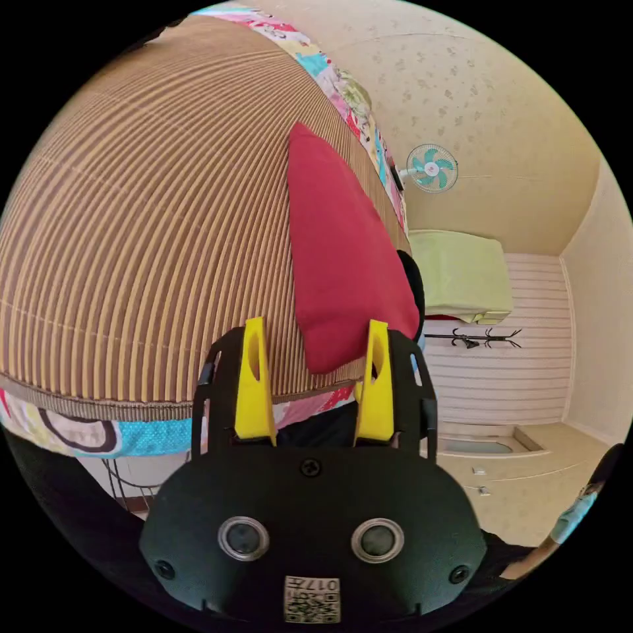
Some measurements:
estimated 3D distance, pixel (345, 156) to pixel (316, 428): 76.3 cm.
camera depth of pixel (349, 409): 50.9 cm.
depth order pixel (316, 428) vs pixel (413, 276) - farther: Pixel (413, 276).
Euclidean pixel (413, 276)–pixel (349, 409): 43.7 cm.
pixel (345, 156) distance to camera: 41.9 cm.
